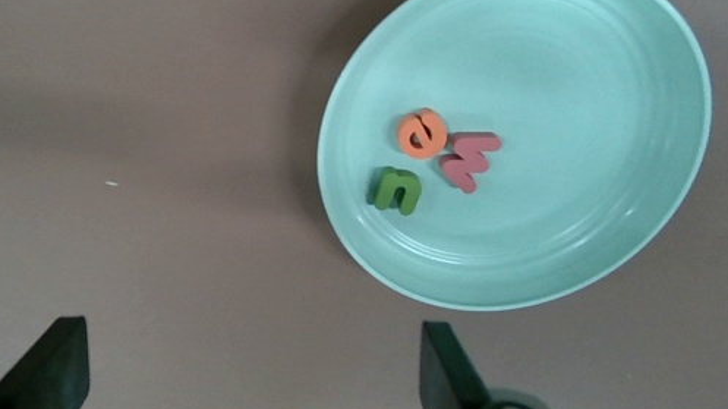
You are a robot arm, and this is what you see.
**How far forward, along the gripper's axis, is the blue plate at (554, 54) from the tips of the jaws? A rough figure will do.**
Approximately 13 centimeters.

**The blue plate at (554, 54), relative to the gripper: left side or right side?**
Confirmed: right.

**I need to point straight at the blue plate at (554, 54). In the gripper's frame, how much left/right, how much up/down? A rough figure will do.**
It's 14 centimeters to the right and 8 centimeters up in the gripper's frame.

